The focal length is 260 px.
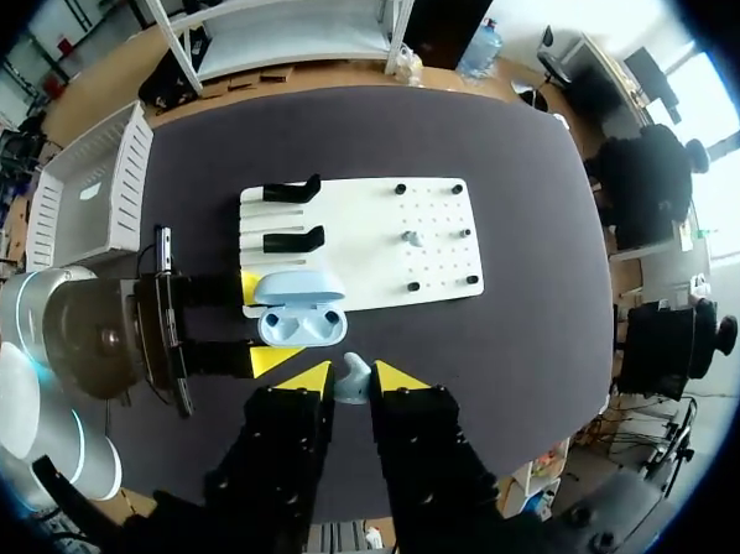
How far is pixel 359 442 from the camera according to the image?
283 millimetres

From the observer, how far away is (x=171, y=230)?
10.71 inches

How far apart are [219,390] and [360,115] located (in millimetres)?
416

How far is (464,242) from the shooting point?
319 mm

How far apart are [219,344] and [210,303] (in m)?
0.026

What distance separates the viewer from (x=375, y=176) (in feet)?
1.043

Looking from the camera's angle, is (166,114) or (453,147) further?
(166,114)

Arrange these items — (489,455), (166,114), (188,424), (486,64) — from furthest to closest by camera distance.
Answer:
(486,64) > (166,114) > (489,455) > (188,424)

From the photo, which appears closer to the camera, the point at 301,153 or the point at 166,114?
the point at 301,153

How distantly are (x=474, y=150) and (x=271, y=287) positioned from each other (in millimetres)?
366

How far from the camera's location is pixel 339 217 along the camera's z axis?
29.9cm

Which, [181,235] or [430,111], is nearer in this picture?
[181,235]

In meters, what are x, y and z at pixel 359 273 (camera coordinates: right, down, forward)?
(-0.012, -0.003, 0.296)

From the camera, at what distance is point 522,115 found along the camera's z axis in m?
0.378

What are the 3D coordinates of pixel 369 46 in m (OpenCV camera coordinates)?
(0.011, -1.279, 1.030)

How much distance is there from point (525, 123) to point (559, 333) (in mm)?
390

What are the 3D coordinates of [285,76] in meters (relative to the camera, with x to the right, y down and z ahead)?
(-0.447, -1.083, 1.046)

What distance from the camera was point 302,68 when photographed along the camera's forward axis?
109.5 cm

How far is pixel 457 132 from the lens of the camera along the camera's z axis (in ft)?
1.133

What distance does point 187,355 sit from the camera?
0.136 meters

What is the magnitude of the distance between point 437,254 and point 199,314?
30.1 cm

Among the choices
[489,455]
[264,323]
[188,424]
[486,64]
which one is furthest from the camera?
[486,64]

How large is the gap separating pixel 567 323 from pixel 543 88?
221.1 cm
